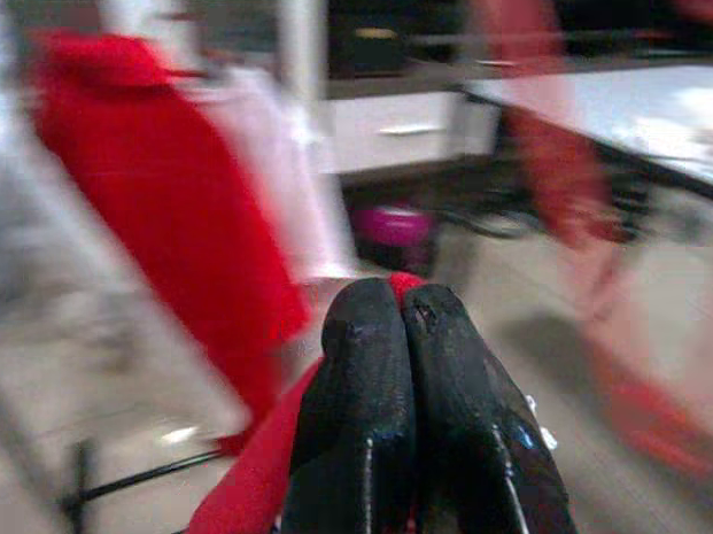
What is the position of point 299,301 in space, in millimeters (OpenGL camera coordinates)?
(-68, -42, -551)

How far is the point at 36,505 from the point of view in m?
0.835

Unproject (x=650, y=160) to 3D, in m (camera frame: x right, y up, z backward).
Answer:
(0.345, 0.125, -0.544)

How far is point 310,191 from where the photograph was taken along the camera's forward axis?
0.500m

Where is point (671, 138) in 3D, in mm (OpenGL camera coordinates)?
(363, 149, -536)

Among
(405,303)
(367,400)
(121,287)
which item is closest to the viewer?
(367,400)

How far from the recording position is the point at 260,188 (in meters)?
0.510

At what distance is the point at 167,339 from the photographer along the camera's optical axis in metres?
0.486

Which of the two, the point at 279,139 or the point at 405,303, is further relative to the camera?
the point at 279,139

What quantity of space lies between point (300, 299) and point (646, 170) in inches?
17.49

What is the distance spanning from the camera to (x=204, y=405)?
1.811 ft

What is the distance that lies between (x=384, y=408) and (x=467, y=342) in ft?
0.061

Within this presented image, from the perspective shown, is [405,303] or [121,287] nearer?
[405,303]

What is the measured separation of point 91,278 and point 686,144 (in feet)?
2.115

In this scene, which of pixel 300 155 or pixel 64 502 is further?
pixel 64 502

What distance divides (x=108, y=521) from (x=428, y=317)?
0.962m

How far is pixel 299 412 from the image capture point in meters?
0.064

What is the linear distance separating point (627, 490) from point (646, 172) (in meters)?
0.679

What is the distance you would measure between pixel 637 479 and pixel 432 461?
1108 mm

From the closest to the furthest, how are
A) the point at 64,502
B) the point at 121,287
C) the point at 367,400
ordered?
the point at 367,400 < the point at 121,287 < the point at 64,502

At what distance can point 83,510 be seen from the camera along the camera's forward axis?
0.818 metres

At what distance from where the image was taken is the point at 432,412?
6.2 cm

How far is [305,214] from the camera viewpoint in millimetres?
508
